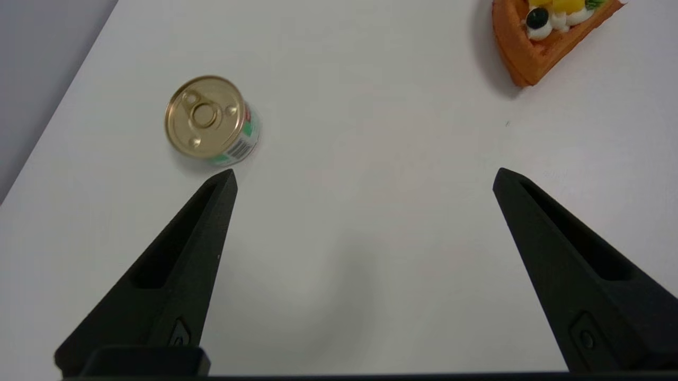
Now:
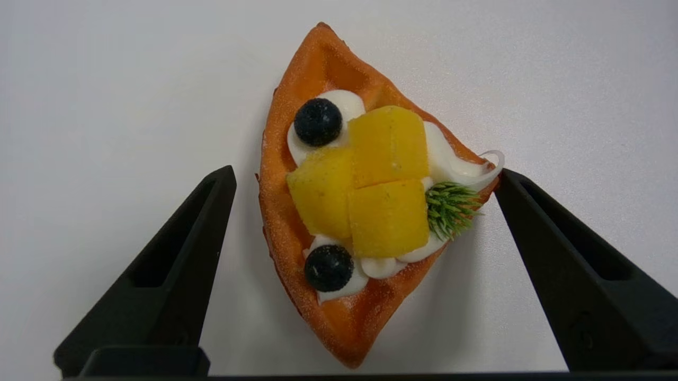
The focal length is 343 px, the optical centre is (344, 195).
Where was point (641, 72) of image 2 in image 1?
out of view
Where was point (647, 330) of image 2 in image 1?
on the gripper
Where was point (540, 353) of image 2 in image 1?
[633, 111]
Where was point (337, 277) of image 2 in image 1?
[544, 22]
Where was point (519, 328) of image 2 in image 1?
[621, 98]
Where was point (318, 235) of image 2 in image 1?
[534, 11]
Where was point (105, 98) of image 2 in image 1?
out of view
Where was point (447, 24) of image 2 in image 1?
out of view
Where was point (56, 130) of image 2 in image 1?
out of view
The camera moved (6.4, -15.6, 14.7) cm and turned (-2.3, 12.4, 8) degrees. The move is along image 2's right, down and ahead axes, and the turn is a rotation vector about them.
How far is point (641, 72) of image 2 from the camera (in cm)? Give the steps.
Same point in image 1: out of view, so can't triangulate
Depth ≈ 14.5 cm
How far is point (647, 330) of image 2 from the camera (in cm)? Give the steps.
Same point in image 1: it moves with the camera, so can't triangulate
Depth ≈ 6.3 cm
